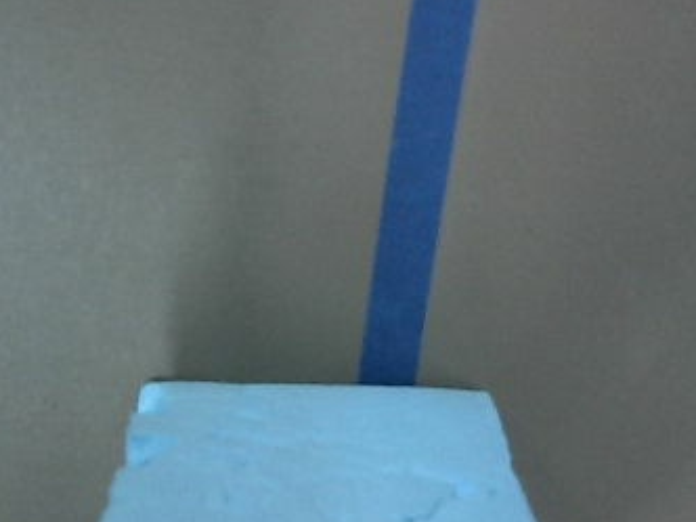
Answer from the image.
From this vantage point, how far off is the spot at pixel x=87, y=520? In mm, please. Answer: About 178 millimetres from the camera.
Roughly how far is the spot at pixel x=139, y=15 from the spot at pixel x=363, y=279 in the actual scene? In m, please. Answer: The distance is about 0.057 metres.
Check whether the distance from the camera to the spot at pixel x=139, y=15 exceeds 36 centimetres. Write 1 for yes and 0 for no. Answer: 0
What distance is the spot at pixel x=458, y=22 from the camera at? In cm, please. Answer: The camera is 15.5 centimetres from the spot at pixel x=458, y=22.
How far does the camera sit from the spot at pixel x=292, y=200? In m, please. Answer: Around 0.162 metres.
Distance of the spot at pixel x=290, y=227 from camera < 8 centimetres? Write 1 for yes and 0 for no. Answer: 0
